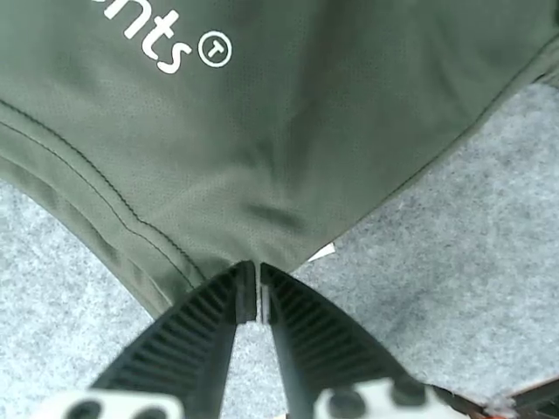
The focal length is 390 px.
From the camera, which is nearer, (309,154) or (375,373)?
(375,373)

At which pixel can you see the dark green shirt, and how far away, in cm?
(263, 140), 16.1 cm

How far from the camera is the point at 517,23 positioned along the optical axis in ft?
0.475

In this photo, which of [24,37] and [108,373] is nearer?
[108,373]

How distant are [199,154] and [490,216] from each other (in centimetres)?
12.8

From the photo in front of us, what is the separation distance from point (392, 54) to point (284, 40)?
1.61 inches

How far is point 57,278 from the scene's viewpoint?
0.186 meters

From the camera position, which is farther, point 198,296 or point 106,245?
point 106,245

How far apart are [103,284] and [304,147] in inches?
4.49

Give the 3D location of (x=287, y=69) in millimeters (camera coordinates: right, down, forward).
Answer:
(4, -54, 150)

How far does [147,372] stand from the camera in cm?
8.4

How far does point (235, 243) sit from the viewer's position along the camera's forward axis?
0.569 feet

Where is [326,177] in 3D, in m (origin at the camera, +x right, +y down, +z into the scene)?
(0.020, -0.014, 0.165)

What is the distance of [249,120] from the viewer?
0.157 metres

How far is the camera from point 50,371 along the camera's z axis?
207mm

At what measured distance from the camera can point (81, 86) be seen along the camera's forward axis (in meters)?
0.153

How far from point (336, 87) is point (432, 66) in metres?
0.037

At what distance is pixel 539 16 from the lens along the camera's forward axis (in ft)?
0.472
